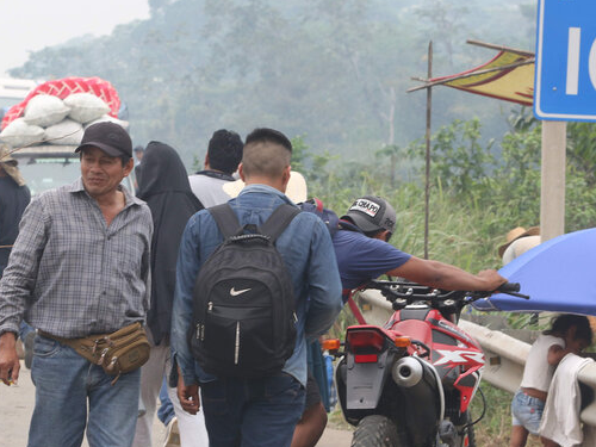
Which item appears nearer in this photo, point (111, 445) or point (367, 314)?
point (111, 445)

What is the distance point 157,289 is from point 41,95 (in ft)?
74.2

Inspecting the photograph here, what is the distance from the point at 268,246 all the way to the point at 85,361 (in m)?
0.87

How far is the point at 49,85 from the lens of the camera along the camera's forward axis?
37068mm

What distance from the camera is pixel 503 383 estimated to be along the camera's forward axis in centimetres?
1724

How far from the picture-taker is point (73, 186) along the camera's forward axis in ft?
37.2

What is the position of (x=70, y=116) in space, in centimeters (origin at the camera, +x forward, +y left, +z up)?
(3664, 284, 134)

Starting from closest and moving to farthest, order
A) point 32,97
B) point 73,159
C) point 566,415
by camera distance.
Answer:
1. point 566,415
2. point 32,97
3. point 73,159

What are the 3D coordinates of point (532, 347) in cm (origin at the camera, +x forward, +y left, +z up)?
(1643, -131, -69)

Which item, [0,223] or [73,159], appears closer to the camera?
[0,223]

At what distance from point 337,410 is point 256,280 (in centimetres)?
1299

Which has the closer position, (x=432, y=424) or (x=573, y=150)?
(x=432, y=424)

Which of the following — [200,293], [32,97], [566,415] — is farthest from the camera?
[32,97]

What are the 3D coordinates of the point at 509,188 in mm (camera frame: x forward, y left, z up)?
(35093, -2526, 413)

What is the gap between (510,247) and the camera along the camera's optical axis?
2042 cm

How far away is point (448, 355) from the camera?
12392 mm

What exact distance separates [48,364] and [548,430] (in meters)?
5.17

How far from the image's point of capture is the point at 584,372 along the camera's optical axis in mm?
15016

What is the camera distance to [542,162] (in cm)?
1823

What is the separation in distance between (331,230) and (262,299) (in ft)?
6.14

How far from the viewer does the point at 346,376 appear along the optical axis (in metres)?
11.7

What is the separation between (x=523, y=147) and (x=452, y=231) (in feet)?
22.4

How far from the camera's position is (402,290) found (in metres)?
12.5
